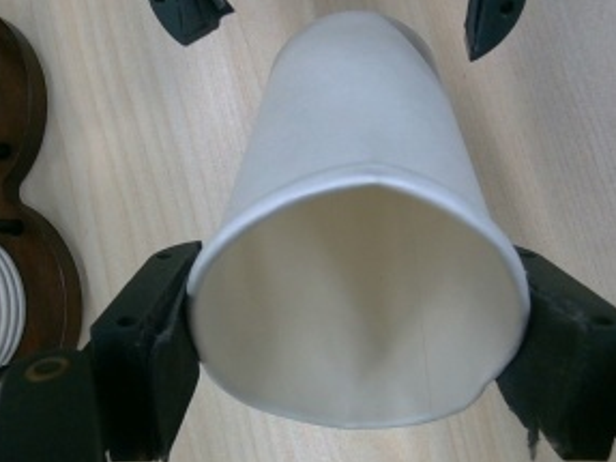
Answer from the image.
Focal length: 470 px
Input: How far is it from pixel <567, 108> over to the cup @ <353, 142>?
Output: Around 5.8 inches, point to point.
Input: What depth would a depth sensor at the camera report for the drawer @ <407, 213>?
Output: I can't see the drawer here.
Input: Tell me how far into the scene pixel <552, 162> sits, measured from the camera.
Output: 7.0 inches, roughly.
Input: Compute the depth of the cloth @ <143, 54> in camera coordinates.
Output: No cloth in view, so I can't say.
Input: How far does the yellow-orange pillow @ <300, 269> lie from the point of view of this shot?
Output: I can't tell, because I don't see any yellow-orange pillow.
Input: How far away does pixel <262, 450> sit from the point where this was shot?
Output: Depth: 7.8 inches.
